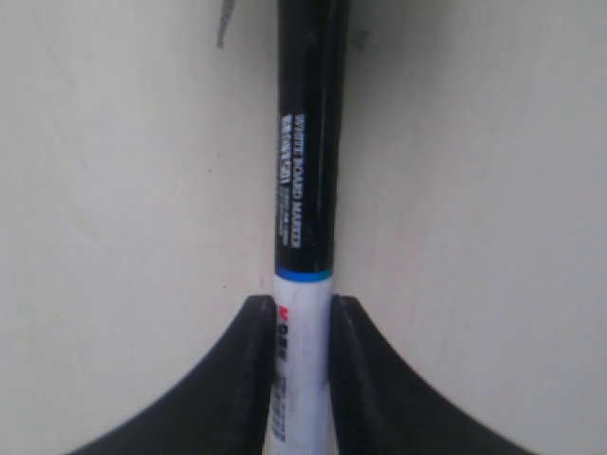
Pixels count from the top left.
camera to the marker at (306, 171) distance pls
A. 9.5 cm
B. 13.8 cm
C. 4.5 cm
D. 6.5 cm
A
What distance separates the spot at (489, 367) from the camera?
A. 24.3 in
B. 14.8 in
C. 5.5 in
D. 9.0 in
C
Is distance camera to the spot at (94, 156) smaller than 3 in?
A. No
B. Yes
A
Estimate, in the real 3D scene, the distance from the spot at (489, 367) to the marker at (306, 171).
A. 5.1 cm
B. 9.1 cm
B
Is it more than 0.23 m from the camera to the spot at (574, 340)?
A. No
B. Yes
A
